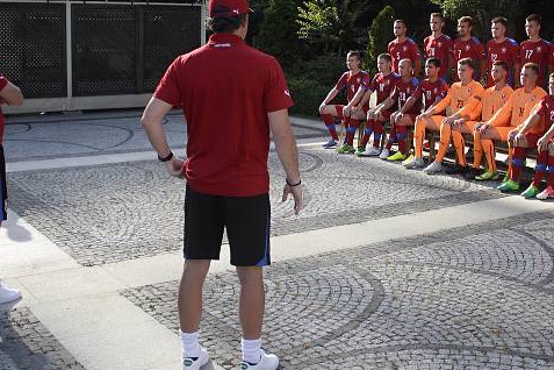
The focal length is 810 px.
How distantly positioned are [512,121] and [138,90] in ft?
34.5

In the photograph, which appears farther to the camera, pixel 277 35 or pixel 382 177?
pixel 277 35

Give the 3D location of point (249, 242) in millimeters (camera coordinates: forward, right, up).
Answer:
(4300, -146, -300)

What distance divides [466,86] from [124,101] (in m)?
9.72

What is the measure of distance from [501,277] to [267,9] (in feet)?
54.0

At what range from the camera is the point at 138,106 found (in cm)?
1884

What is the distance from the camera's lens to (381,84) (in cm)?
1234

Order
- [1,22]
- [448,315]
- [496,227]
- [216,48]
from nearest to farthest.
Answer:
[216,48], [448,315], [496,227], [1,22]

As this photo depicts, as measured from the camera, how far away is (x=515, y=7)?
17.0 meters

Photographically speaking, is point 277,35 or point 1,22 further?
point 277,35

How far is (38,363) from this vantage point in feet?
15.6

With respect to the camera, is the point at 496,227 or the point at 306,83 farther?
the point at 306,83

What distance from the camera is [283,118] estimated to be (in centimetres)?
426

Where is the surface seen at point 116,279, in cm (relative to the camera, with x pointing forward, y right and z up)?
(636, -124, -73)

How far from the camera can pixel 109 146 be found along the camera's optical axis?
43.4ft

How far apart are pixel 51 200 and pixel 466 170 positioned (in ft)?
17.7

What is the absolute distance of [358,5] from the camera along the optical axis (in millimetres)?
22802

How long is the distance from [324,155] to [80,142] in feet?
13.6

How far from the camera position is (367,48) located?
2121 centimetres

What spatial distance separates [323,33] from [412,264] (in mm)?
15175

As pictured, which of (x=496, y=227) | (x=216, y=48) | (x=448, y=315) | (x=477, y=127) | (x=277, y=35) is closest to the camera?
(x=216, y=48)

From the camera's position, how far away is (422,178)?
35.3ft

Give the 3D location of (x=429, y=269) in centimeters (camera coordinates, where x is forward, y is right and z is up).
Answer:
(675, 125, -69)
